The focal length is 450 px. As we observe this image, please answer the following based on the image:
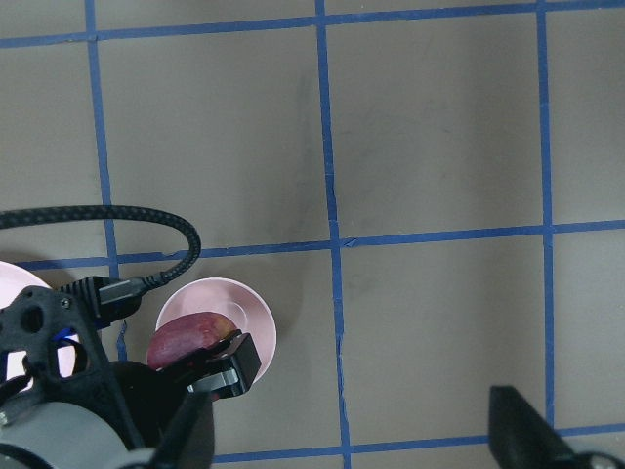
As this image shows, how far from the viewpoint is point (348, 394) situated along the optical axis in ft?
1.668

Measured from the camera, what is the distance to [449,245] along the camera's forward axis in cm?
49.4

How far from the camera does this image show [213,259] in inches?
19.42

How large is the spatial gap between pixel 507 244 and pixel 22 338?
448mm

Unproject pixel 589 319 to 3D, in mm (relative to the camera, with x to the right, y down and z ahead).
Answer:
(307, 92, 504)

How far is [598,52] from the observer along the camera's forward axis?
0.476 m

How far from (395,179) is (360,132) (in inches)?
2.46

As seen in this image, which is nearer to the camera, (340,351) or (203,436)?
(203,436)

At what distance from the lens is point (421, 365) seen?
0.505 metres

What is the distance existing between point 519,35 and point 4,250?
1.950ft

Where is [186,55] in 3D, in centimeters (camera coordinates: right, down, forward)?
(-13.3, -18.8, 47.1)

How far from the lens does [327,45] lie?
1.549 feet

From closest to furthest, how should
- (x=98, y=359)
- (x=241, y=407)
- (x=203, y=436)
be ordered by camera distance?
(x=203, y=436) → (x=98, y=359) → (x=241, y=407)

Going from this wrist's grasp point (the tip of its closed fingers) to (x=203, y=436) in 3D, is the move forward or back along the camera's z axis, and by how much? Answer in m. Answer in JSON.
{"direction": "back", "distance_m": 0.027}

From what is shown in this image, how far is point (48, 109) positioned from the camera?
0.475 metres

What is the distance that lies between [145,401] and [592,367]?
0.486 meters

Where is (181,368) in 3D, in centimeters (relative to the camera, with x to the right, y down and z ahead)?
(-8.5, 8.5, 29.0)

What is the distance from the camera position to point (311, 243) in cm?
49.3

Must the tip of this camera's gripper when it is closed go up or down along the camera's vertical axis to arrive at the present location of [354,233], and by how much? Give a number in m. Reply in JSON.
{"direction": "up", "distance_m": 0.061}

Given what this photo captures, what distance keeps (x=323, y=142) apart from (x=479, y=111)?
6.61 inches

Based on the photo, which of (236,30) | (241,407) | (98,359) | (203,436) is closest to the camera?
(203,436)

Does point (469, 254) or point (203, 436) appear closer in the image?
point (203, 436)

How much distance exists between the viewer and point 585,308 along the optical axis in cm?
50.3

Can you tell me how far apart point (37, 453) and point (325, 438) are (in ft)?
1.249

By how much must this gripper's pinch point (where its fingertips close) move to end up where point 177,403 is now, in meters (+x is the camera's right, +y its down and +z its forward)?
(-0.094, 0.042, 0.110)

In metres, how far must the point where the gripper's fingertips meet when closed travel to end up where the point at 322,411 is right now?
0.377
